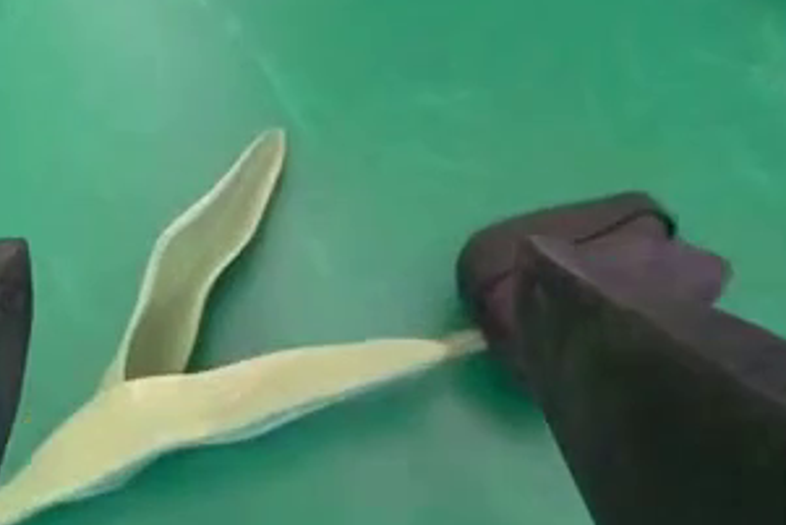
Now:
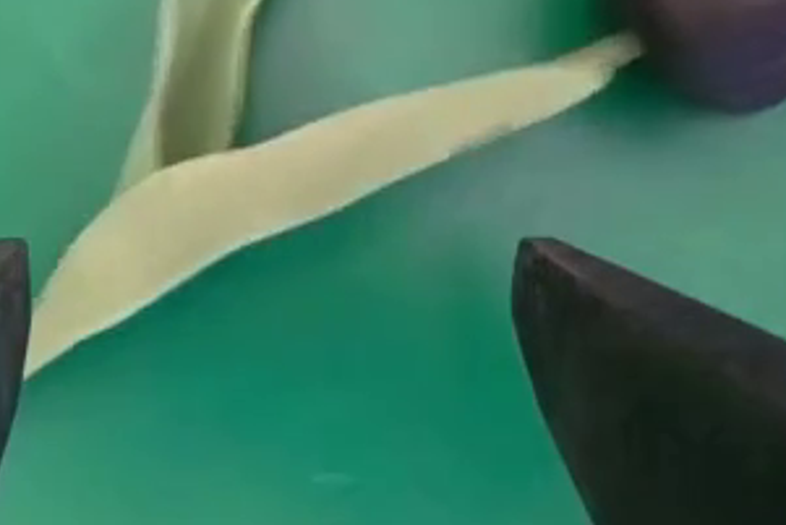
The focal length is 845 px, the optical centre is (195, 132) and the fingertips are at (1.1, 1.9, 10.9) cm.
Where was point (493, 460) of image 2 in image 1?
out of view
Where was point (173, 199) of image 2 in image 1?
[133, 403]
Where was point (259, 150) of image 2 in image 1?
[203, 375]
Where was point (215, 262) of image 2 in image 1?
[163, 454]
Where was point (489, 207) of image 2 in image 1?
[383, 454]
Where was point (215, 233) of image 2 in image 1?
[163, 431]
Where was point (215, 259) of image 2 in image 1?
[163, 451]
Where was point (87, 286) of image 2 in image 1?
[63, 458]
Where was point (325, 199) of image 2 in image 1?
[240, 414]
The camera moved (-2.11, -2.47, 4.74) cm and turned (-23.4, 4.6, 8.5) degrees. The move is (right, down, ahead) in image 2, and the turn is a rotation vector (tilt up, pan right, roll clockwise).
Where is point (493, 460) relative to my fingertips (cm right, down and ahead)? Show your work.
In image 1: out of view, so can't triangulate
Depth ≈ 13.2 cm
Right of the camera = (x − centre x) × depth / focal length = (493 − 195) × 13.2 / 845 = 4.7 cm
Down from the camera = (y − centre y) × depth / focal length = (460 − 132) × 13.2 / 845 = 5.1 cm
Offset = (right, down, depth) − fingertips = (4.7, 5.1, 13.2) − (1.1, 1.9, 10.9) = (3.6, 3.2, 2.3) cm
Is that point where the fingertips would close? no
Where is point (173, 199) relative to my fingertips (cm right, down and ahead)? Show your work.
In image 1: (133, 403)
Lens distortion: small
With the camera's turn undone = (133, 403) rotated by (23.4, -4.6, -8.5) degrees = (82, 62)
Parallax in y = 62 − 199 = -137 px
Pixels from centre = 62 − 132 = -70 px
Depth = (focal length × move down − pixels from centre × move ahead) / parallax = (845 × (-2.47) − (-70) × 4.74) / (-137) = (-2087.15 − (-331.8)) / (-137) = -1755.35 / (-137) = 12.8 cm
Right of the camera = (x − centre x) × depth / focal length = (173 − 195) × 12.8 / 845 = -0.3 cm
Down from the camera = (y − centre y) × depth / focal length = (199 − 132) × 12.8 / 845 = 1.0 cm
Offset = (right, down, depth) − fingertips = (-0.3, 1.0, 12.8) − (1.1, 1.9, 10.9) = (-1.4, -0.9, 1.9) cm
Is that point where the fingertips would close? no
